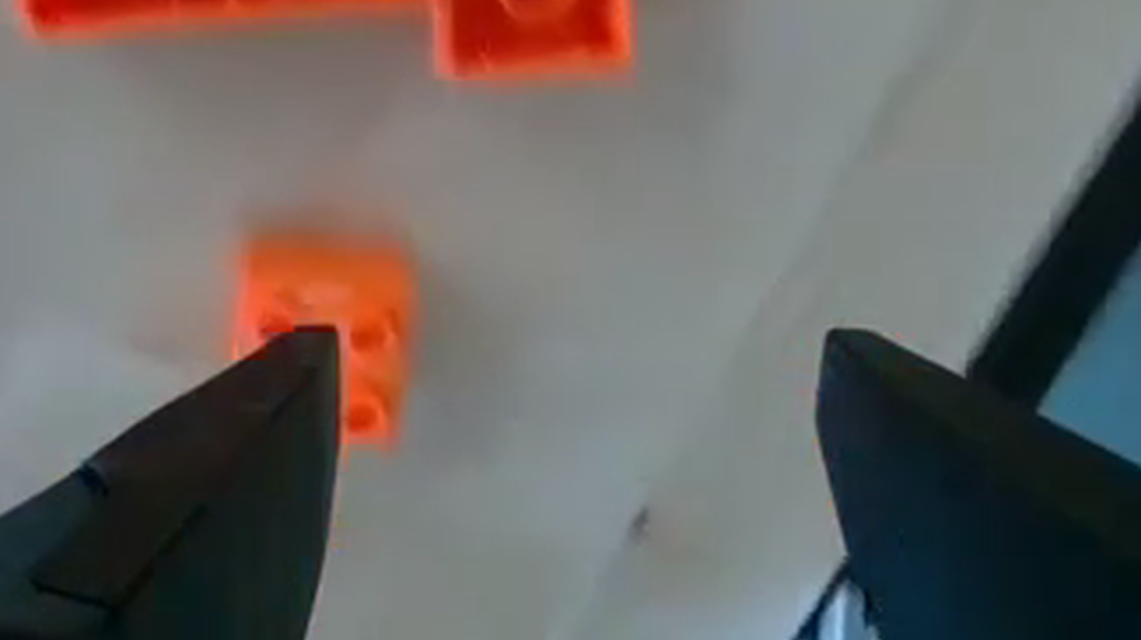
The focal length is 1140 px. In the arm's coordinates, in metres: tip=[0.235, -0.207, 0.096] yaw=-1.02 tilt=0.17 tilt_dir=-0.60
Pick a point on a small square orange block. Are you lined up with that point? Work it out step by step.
Small square orange block: at (323, 281)
Where the gripper would land: (459, 120)
Gap right in the image ≈ -0.028 m
Gap up in the image ≈ -0.027 m
Image right, in the arm's axes = (cos(yaw), sin(yaw)) = (cos(-1.02), sin(-1.02)) = (0.523, -0.852)
Image up, in the arm's axes = (-sin(yaw), cos(yaw)) = (0.852, 0.523)
Move = gap right × image right + gap up × image up = -0.028 × (0.523, -0.852) + (-0.027) × (0.852, 0.523) = (-0.038, 0.010) m
Goal = tip + move = (0.235, -0.207) + (-0.038, 0.010) = (0.197, -0.197) m
Distance to move = √((-0.038)² + 0.010²) = 0.039 m
Lined up (within 0.02 m)? 0.039 ≥ 0.02, so no
